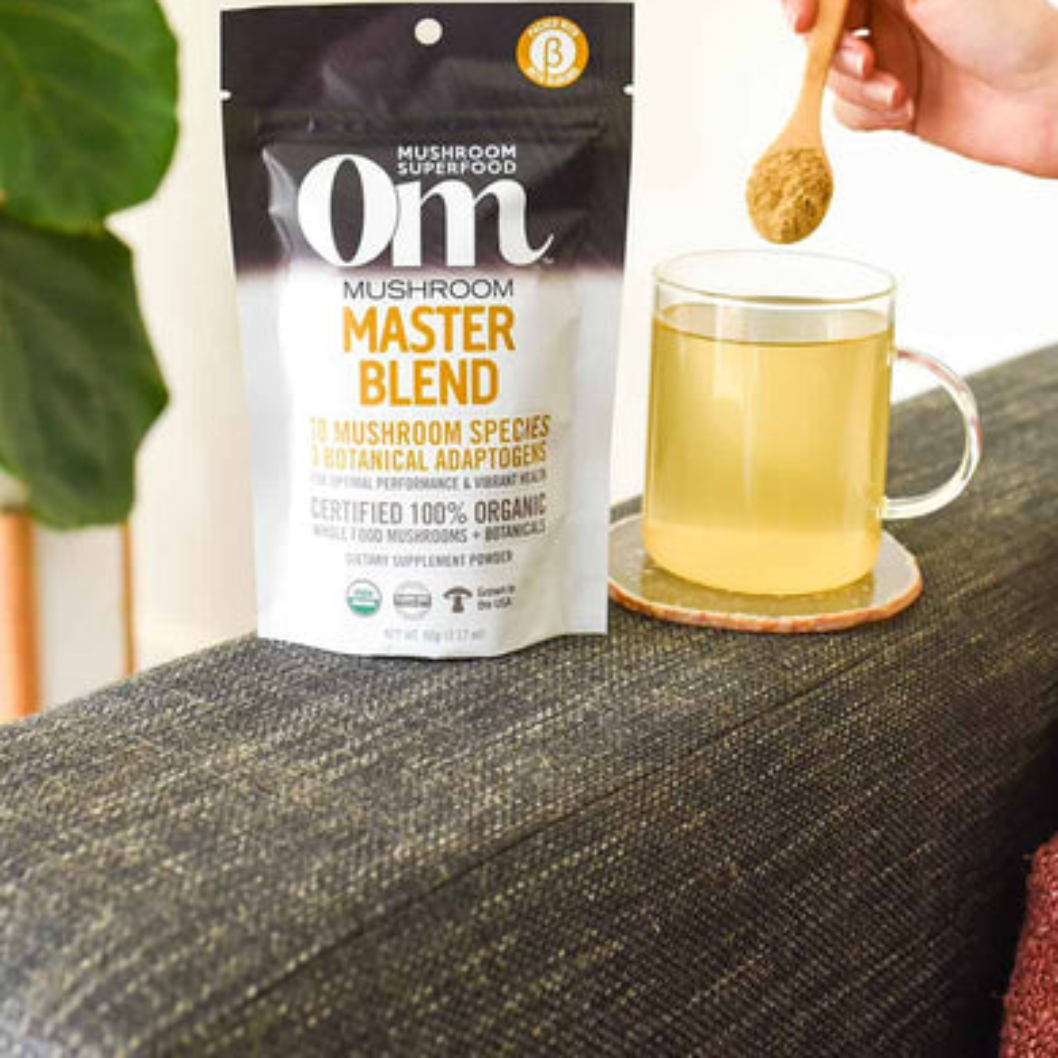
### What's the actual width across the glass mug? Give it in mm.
108

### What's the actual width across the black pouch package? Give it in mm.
116

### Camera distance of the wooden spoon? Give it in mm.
898

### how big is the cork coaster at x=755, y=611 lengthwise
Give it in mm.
101

